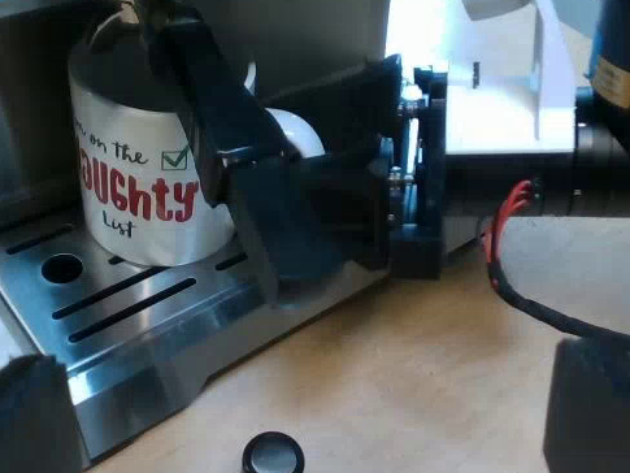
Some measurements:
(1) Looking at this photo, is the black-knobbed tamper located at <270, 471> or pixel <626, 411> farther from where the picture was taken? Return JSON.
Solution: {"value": "black-knobbed tamper located at <270, 471>"}
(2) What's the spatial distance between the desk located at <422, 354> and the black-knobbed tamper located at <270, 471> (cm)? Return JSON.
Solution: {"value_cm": 15.6}
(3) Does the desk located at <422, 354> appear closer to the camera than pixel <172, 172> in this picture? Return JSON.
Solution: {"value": false}
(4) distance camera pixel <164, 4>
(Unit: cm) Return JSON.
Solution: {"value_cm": 27.7}
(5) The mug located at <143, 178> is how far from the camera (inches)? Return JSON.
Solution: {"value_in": 13.2}
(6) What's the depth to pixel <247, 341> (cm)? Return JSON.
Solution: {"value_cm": 38.5}
